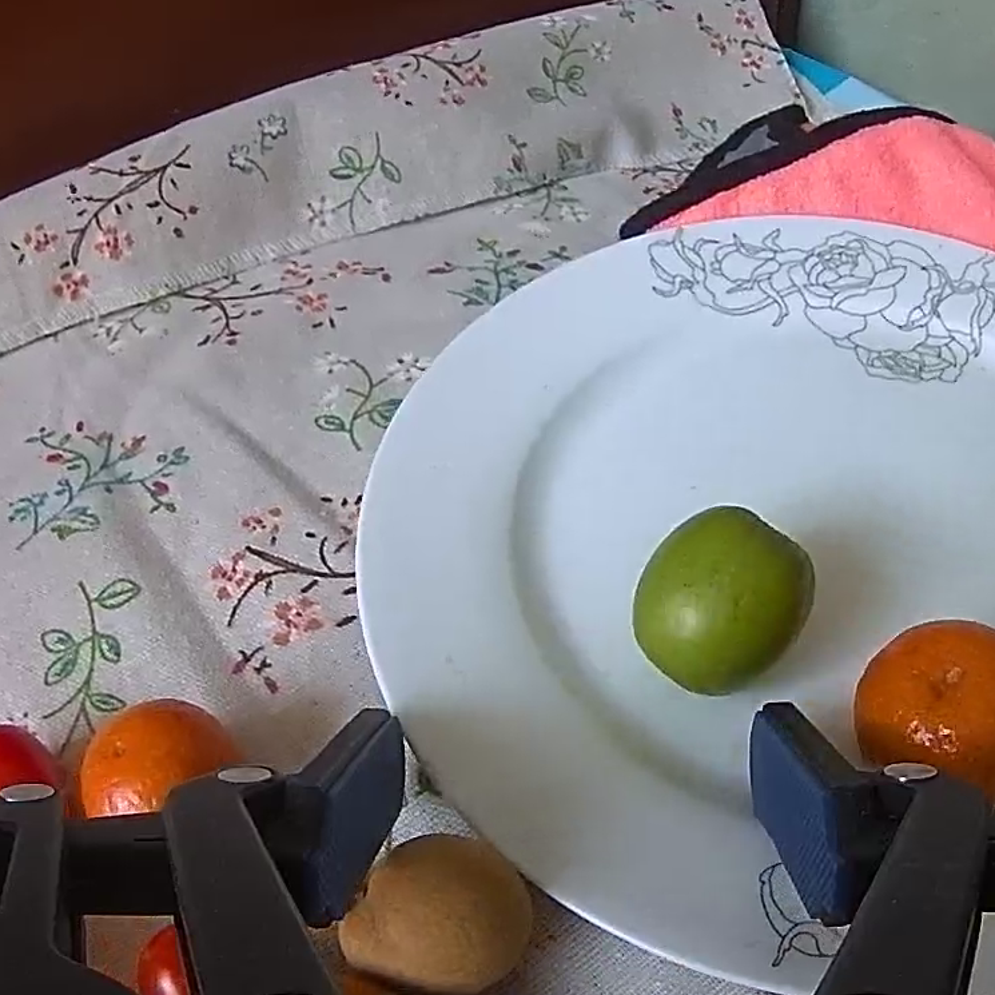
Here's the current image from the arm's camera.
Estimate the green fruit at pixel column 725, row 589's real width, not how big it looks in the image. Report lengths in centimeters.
I'd put it at 2.8 centimeters.

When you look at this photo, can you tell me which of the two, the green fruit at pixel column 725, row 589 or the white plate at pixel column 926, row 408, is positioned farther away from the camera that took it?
The white plate sits farther back.

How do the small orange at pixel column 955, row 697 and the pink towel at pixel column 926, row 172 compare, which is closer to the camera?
That would be the small orange.

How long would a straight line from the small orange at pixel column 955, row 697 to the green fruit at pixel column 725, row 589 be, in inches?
I get 1.6 inches.

